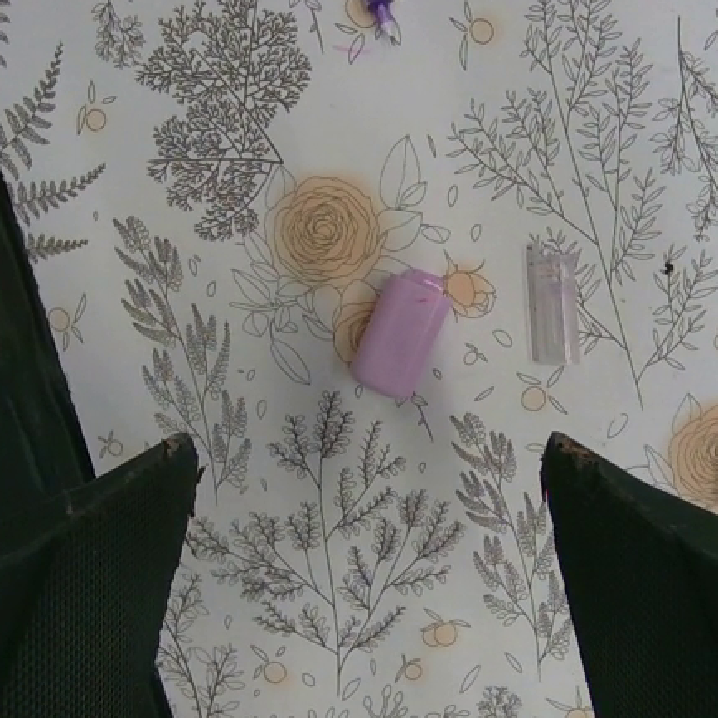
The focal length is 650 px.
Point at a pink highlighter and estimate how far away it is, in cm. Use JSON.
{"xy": [390, 363], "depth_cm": 22.4}
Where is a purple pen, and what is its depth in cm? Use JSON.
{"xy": [382, 7], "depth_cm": 21.8}
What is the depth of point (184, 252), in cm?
23.6
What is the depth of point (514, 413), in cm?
24.4
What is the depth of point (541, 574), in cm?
25.2
